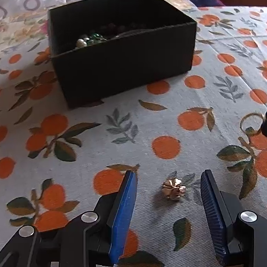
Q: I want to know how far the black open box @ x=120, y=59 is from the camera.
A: 0.169 meters
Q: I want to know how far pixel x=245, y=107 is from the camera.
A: 0.176 meters
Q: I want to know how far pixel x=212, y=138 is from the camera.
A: 0.160 meters
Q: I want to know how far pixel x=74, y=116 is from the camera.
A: 0.187 meters
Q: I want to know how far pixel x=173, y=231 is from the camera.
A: 0.122 meters
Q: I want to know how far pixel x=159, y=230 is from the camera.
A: 0.124 meters
